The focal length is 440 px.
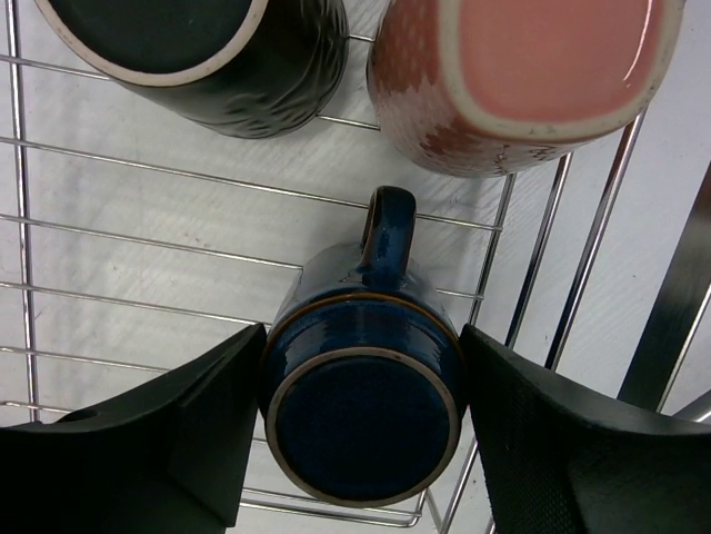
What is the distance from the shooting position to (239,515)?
10.08 inches

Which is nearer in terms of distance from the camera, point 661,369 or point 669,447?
point 669,447

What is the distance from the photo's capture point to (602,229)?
4.84 inches

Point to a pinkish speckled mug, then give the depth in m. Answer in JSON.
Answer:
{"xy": [522, 78], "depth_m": 0.078}

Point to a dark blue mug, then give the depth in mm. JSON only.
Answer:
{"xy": [361, 413], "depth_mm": 105}

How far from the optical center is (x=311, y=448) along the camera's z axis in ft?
0.354

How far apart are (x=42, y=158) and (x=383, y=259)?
17.2 cm

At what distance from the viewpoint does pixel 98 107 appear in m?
0.188

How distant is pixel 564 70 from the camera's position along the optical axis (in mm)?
77

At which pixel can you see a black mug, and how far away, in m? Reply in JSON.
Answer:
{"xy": [223, 57], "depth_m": 0.085}

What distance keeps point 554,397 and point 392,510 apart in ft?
0.677

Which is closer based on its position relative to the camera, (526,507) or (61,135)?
(526,507)

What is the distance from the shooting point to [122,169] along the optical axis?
0.644 ft

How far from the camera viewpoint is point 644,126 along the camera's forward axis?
0.189 meters

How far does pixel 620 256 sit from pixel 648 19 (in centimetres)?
15.5

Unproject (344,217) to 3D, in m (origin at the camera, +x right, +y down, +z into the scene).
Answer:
(-0.009, -0.026, 0.202)

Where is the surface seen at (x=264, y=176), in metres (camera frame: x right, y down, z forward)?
(-0.045, -0.044, 0.197)

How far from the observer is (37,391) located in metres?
0.229

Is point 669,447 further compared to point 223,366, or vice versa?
point 223,366
